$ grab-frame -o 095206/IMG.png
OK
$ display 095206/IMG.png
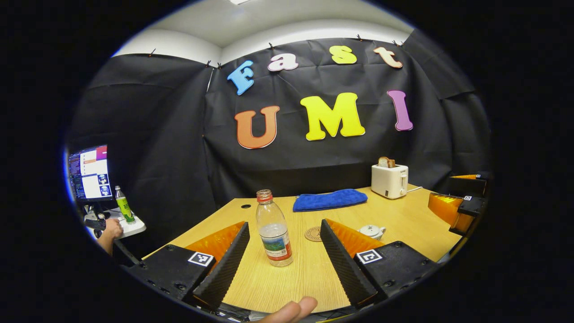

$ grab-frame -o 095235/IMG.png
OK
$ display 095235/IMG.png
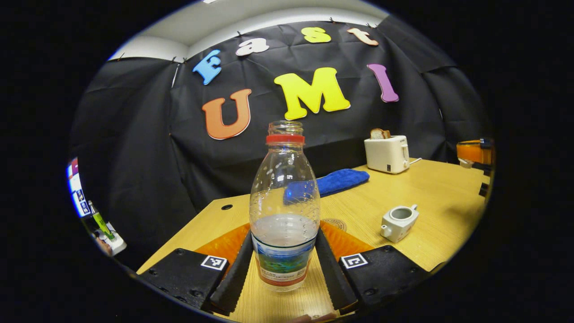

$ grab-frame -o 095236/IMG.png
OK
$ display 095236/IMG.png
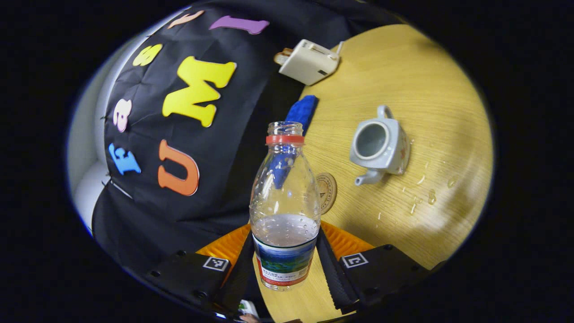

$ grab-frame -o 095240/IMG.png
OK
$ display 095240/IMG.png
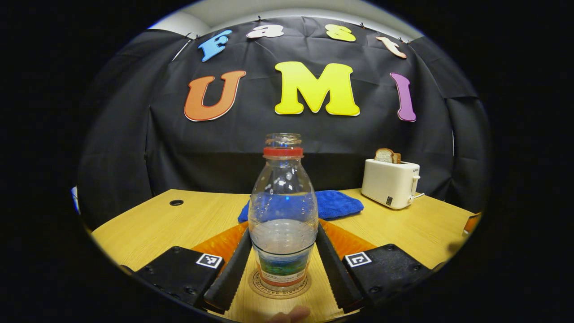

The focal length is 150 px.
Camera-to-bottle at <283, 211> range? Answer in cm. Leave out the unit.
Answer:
9.6
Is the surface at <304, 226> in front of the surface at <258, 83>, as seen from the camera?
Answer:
Yes
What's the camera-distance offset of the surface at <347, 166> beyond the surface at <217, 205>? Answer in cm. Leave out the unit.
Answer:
11.7
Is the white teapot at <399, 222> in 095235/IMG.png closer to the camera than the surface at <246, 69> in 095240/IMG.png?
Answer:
Yes
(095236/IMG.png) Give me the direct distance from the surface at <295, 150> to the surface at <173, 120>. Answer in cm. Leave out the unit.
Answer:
68.4
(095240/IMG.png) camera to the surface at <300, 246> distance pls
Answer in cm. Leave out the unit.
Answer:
9.5
